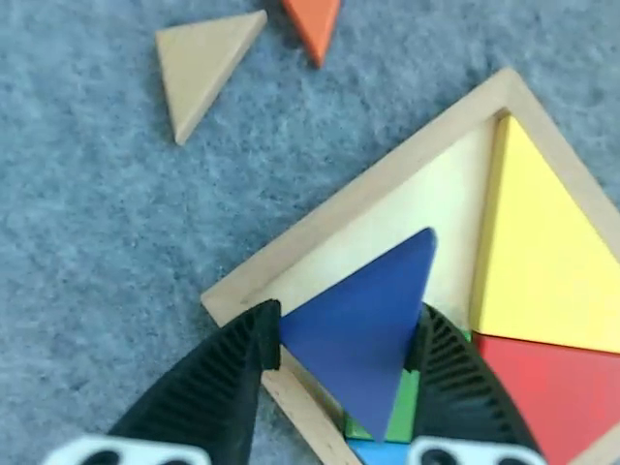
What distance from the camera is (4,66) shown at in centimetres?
14.3

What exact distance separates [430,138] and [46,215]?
0.127m

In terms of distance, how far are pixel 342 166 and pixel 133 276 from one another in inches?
3.09

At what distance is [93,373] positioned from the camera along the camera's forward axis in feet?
0.472

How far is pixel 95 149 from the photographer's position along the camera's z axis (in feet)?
0.474

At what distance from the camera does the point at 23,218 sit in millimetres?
142

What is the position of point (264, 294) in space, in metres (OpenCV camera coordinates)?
(-0.019, 0.020, 0.145)

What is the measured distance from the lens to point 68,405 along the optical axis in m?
0.143

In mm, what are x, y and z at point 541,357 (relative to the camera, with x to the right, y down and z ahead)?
(70, 40, 139)

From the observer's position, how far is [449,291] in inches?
5.81

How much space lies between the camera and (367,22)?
0.149m

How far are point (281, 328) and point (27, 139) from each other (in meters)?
0.106

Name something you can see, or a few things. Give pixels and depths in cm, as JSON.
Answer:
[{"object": "red triangle", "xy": [552, 388], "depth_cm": 14.0}, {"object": "yellow triangle", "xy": [542, 263], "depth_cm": 14.0}, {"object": "square wooden tray", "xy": [368, 185], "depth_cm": 14.1}, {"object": "blue triangle", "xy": [363, 321], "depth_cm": 11.3}]

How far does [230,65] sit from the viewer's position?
0.459 ft

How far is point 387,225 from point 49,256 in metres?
0.111
